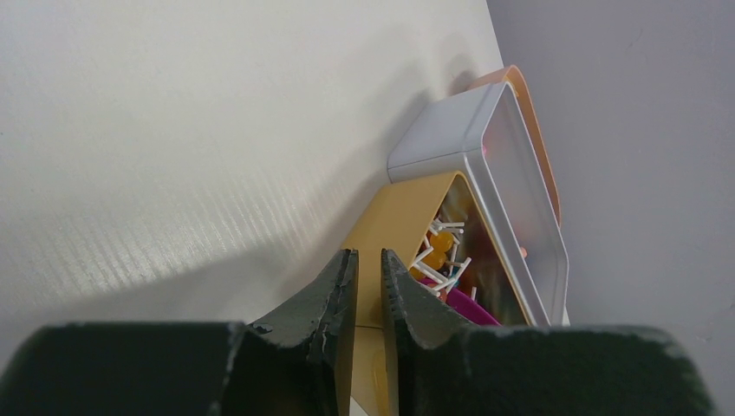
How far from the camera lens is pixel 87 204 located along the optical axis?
4.48 inches

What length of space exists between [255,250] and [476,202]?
13.7 centimetres

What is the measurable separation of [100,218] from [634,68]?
0.590m

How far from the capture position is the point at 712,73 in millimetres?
446

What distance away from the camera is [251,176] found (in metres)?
0.163

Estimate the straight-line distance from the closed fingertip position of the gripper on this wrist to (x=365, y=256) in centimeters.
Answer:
3.6

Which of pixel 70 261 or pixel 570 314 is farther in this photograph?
pixel 570 314

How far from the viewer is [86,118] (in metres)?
0.116

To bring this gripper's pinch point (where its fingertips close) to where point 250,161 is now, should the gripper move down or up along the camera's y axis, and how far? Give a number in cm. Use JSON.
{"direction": "up", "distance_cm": 4.0}

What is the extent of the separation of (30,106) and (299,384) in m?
0.116

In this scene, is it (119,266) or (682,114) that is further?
(682,114)

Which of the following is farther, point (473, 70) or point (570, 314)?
point (570, 314)

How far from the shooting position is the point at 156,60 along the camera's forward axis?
0.135 meters

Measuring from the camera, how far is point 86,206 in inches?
4.47

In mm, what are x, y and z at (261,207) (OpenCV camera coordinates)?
(-49, -2, 165)

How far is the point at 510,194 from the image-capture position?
0.340 meters

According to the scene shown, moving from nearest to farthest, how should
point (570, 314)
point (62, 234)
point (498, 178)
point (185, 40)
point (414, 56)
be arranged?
point (62, 234)
point (185, 40)
point (414, 56)
point (498, 178)
point (570, 314)

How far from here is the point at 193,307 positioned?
137mm

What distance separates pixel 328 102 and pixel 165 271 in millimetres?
122

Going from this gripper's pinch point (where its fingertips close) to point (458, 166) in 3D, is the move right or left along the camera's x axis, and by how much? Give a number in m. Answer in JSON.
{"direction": "right", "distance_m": 0.053}

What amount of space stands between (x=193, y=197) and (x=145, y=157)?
0.070ft

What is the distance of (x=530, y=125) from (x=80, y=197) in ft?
1.334

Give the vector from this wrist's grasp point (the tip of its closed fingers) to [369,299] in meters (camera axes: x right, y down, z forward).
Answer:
(0.000, 0.018, 0.010)

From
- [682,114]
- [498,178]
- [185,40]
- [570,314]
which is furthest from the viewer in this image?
[570,314]

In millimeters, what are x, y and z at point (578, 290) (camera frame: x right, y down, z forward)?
(359, 137, 651)

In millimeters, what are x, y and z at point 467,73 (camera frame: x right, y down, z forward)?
(97, -142, 382)

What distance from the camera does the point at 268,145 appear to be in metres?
0.172
